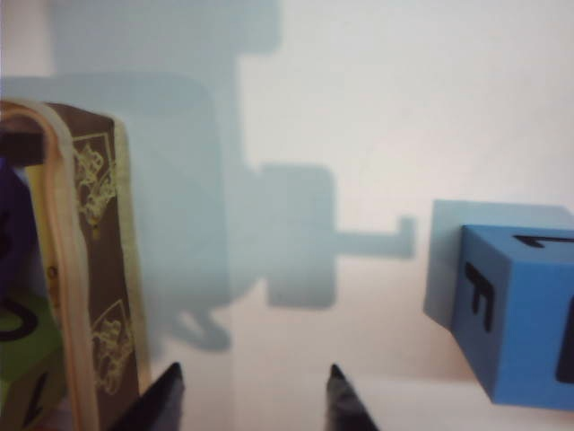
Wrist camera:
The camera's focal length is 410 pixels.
Query: Distance from camera: which is greater, the spot at pixel (x=437, y=90) or the spot at pixel (x=243, y=295)?
Result: spot at pixel (x=243, y=295)
Query: Distance from camera: which is greater, the spot at pixel (x=546, y=231) or the spot at pixel (x=548, y=283)?
Result: spot at pixel (x=546, y=231)
Query: Distance from camera: which is greater, the spot at pixel (x=444, y=415) or the spot at pixel (x=89, y=150)?
Result: spot at pixel (x=444, y=415)
Query: What's the depth of the spot at pixel (x=387, y=48) in this frame? [centimeters] A rough figure will do. Leave out the unit.
Result: 16
Query: For the log: distance between the spot at pixel (x=89, y=150) and the spot at pixel (x=243, y=295)? [centimeters] A rough figure will do. Leave out the unit.
Result: 9
